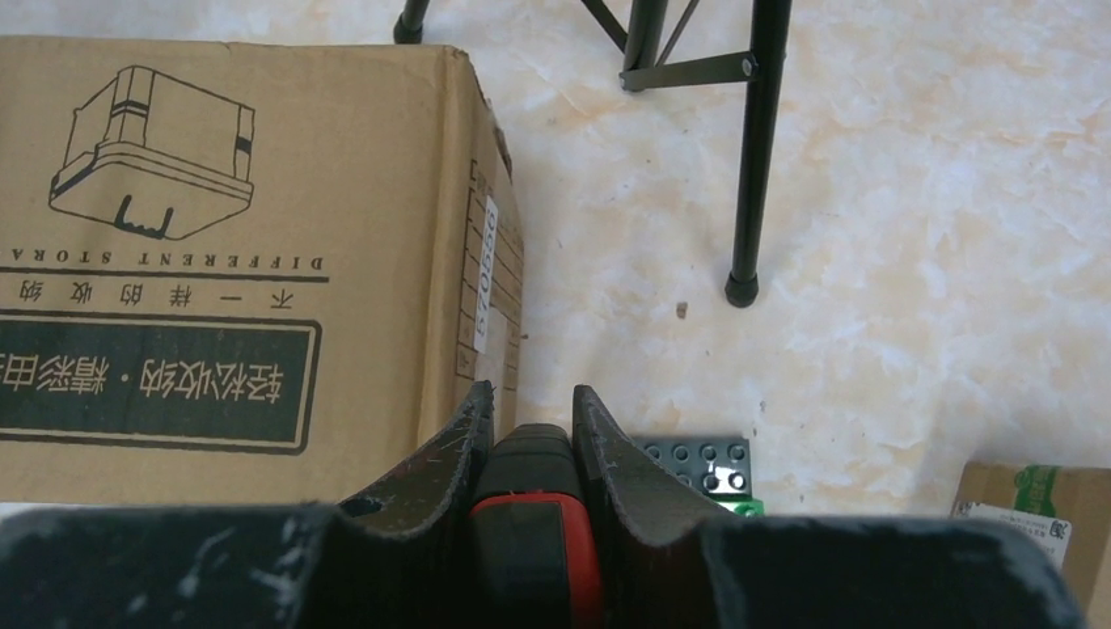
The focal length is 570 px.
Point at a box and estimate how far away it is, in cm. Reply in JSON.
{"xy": [260, 223], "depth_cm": 21.2}
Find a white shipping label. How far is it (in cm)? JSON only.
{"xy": [491, 209], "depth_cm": 25.3}
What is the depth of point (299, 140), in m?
0.218
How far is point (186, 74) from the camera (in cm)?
22.5
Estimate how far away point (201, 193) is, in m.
0.216
